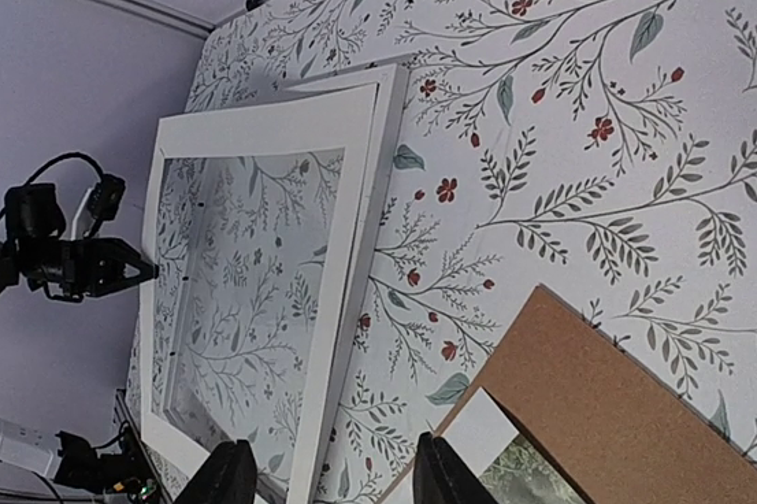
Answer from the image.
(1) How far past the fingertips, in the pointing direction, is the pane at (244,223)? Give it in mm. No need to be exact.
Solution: approx. 396mm
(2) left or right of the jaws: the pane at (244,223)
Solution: left
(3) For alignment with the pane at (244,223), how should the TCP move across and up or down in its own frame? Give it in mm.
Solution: left by 87mm, then down by 130mm
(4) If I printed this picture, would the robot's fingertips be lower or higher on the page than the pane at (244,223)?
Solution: lower
